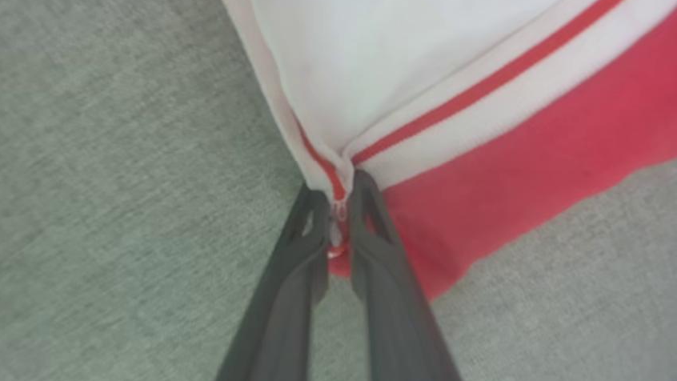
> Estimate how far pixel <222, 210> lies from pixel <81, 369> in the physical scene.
~64 mm
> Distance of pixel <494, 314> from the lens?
~126 mm
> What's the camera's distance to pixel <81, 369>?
~114 mm
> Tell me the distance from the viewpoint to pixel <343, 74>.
~96 mm
